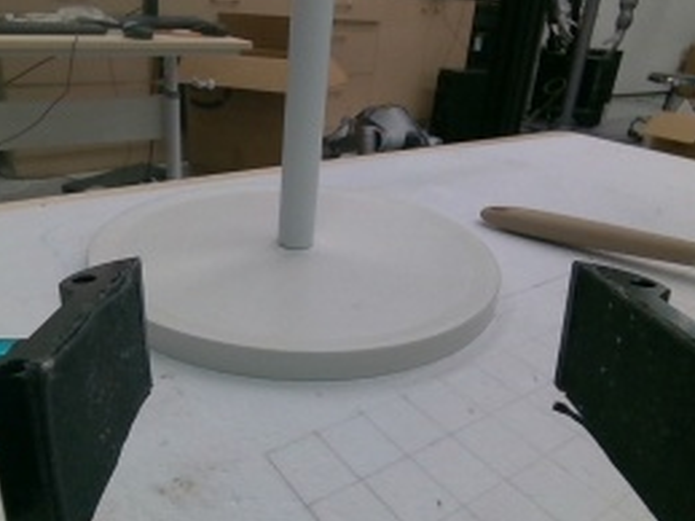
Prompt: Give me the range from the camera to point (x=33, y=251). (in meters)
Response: roughly 0.299 m

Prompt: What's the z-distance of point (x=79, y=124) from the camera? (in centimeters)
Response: roughly 179.6 cm

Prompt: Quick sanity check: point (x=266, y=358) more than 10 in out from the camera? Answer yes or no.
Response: no

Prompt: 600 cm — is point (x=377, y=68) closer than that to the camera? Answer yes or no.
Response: yes

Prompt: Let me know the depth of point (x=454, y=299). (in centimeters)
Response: roughly 26.7 cm

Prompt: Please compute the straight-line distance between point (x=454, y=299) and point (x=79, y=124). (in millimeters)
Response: roughly 1833 mm

